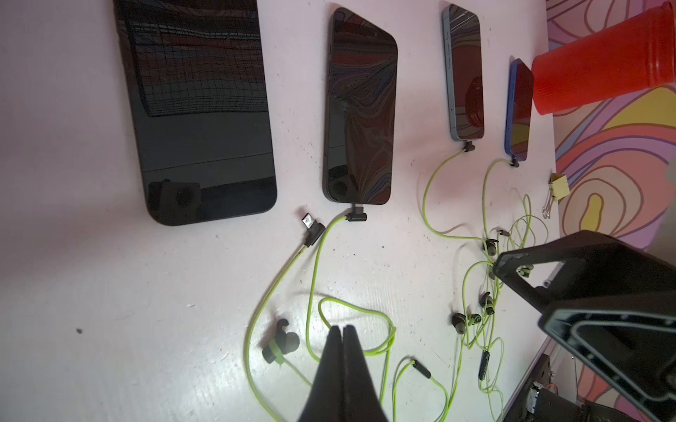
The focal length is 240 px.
Euclidean distance the black smartphone at pixel (191, 50) to the phone at pixel (362, 47):
13.4 centimetres
the black smartphone at pixel (191, 50) camera range:
13.4 centimetres
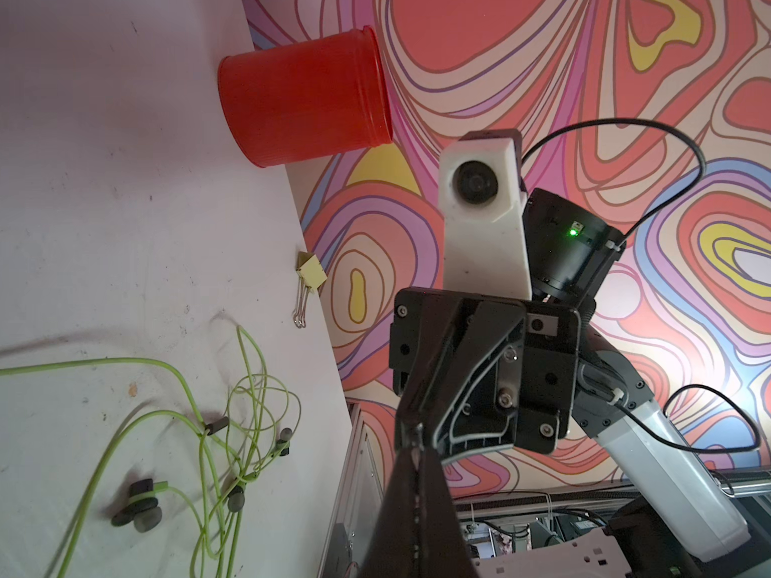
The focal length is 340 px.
the red cup at pixel (304, 99) camera range:
32.5 centimetres
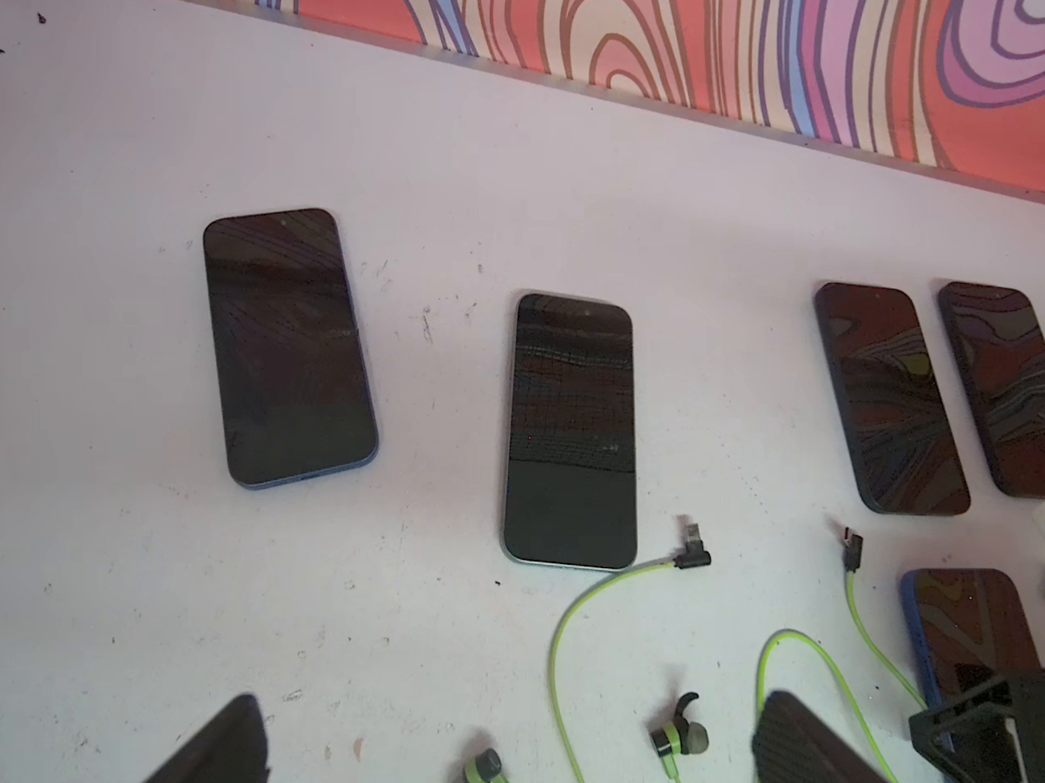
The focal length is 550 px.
the phone at pixel (287, 347) camera range:
29.0 centimetres
